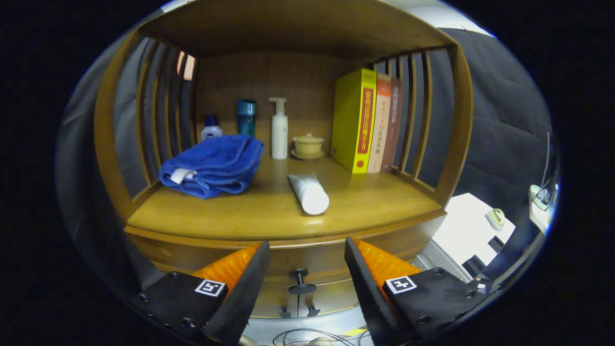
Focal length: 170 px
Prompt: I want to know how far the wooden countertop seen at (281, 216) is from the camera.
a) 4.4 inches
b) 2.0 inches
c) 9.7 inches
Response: c

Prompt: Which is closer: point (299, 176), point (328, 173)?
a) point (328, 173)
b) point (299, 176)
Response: b

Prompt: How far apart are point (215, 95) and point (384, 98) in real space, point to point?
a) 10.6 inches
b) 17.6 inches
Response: b

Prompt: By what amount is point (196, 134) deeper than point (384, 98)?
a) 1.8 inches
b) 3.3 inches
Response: b

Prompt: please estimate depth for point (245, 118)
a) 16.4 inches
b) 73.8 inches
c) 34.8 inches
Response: a

